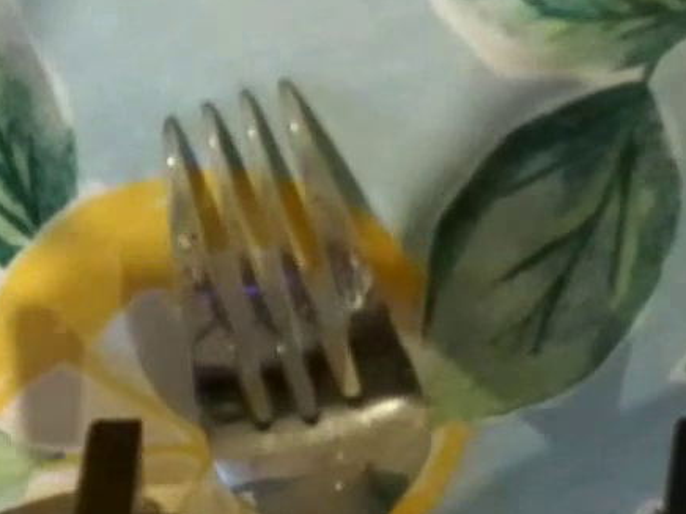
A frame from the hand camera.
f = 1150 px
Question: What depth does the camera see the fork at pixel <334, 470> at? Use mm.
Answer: The camera is 163 mm from the fork at pixel <334, 470>.

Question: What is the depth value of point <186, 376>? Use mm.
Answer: Point <186, 376> sits about 168 mm away.

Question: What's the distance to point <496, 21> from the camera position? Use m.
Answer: Looks like 0.156 m.

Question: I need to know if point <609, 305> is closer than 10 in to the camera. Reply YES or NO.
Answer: YES

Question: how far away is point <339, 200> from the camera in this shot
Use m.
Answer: About 0.158 m.

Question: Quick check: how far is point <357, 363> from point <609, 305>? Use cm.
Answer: ~4.0 cm

